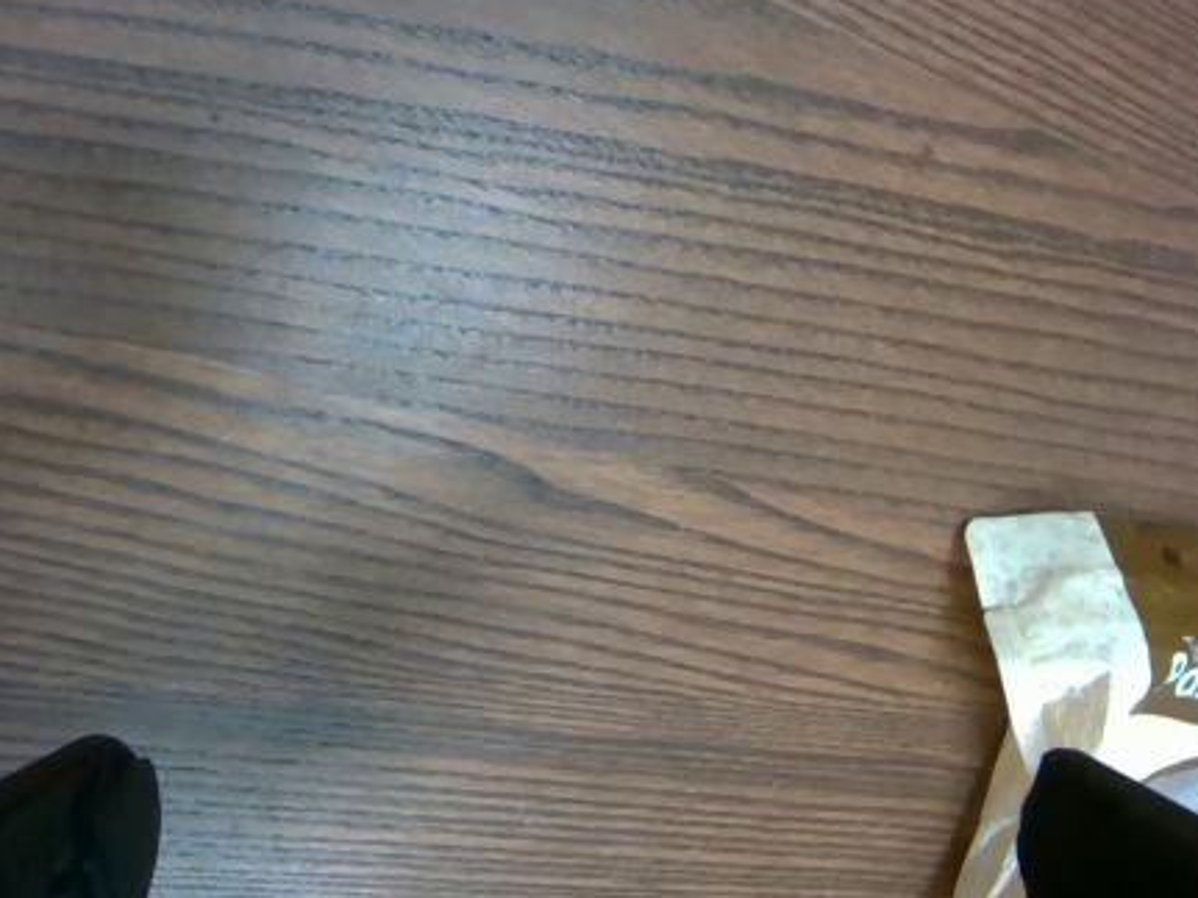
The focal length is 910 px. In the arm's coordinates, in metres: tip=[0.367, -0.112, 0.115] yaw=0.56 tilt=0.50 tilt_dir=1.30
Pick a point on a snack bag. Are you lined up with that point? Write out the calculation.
Snack bag: pixel (1138, 610)
Spot straight below the gripper: (372, 551)
Error right in the picture: about 0.212 m
Error up in the picture: about -0.025 m
Picture right, in the arm's axes = (cos(yaw), sin(yaw)) = (cos(0.56), sin(0.56)) = (0.847, 0.531)
Picture up, in the arm's axes = (-sin(yaw), cos(yaw)) = (-0.531, 0.847)
Move = error right * picture right + error up * picture up = 0.212 * (0.847, 0.531) + (-0.025) * (-0.531, 0.847) = (0.193, 0.091) m
Goal = tip + move = (0.367, -0.112) + (0.193, 0.091) = (0.560, -0.021) m
Distance to move = sqrt(0.193^2 + 0.091^2) = 0.213 m
Lined up (within 0.02 m)? 0.213 >= 0.02, so no
